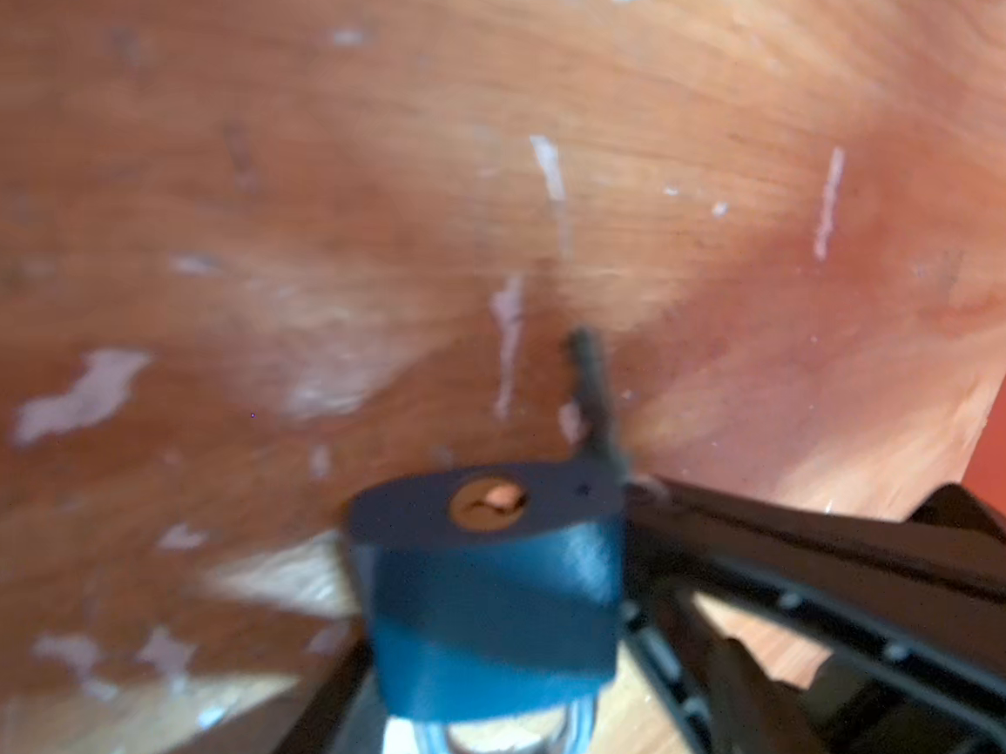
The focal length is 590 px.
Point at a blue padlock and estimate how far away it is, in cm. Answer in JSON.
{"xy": [489, 609], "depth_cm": 8.1}
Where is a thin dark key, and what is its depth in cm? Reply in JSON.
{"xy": [593, 396], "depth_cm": 11.3}
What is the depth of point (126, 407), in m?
0.061
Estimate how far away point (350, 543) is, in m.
0.079
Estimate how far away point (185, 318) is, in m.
0.062
